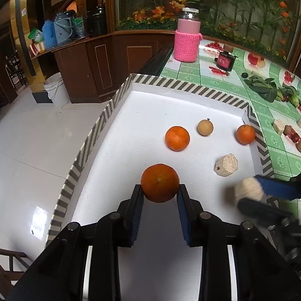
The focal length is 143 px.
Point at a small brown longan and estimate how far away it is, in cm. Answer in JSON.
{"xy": [205, 127], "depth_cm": 19.1}
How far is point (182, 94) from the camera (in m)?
0.24
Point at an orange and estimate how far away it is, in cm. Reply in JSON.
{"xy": [160, 183], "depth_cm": 10.7}
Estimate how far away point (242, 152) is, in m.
0.20
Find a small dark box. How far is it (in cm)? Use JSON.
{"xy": [225, 61], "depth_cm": 35.6}
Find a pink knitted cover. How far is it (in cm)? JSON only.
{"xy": [186, 44], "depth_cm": 33.1}
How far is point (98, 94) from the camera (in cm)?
133.8
